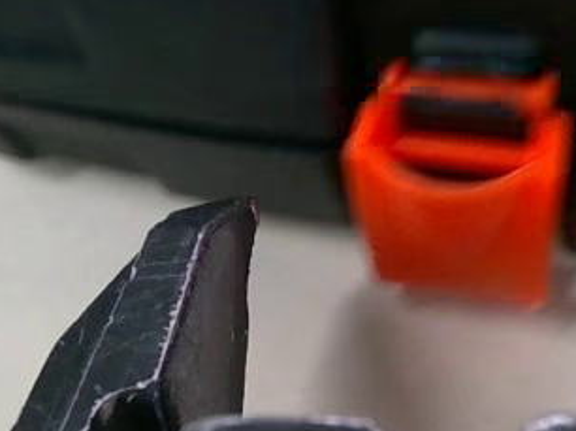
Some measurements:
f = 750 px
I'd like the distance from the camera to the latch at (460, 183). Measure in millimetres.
about 100 mm
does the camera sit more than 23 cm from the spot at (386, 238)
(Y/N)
N
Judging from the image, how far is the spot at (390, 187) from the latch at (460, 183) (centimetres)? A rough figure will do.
about 1 cm
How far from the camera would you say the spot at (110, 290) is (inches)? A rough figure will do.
about 3 in
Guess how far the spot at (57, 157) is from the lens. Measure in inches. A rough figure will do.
about 6 in
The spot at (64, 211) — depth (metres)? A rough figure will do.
about 0.15 m
